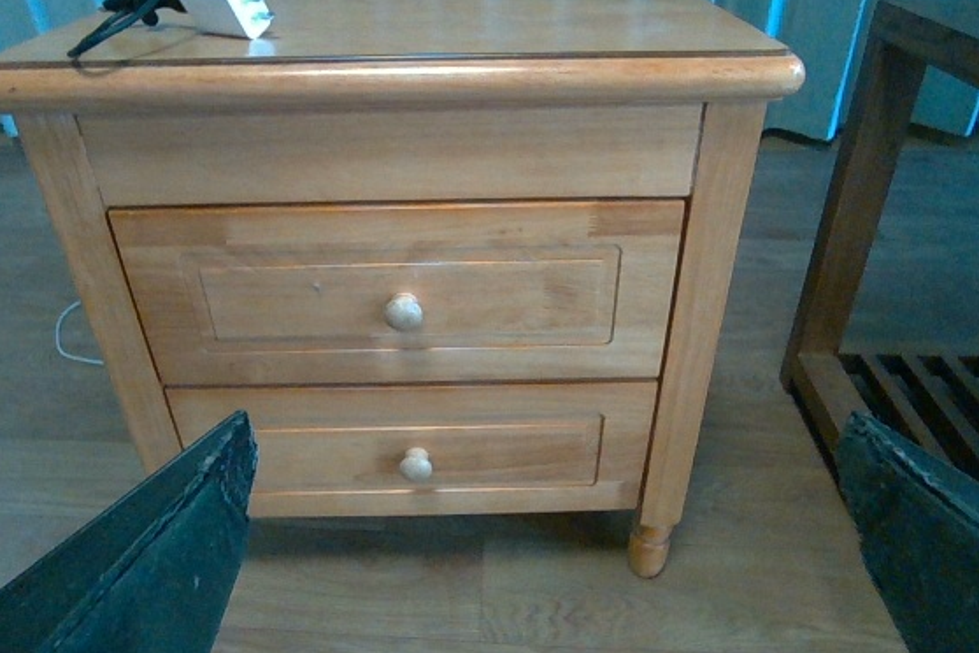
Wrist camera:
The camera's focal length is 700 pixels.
* **forward reach from the jaw tips to the drawer at pixel (371, 294):** 0.330 m
* **the drawer at pixel (371, 294) lateral side vs the fingertips:** left
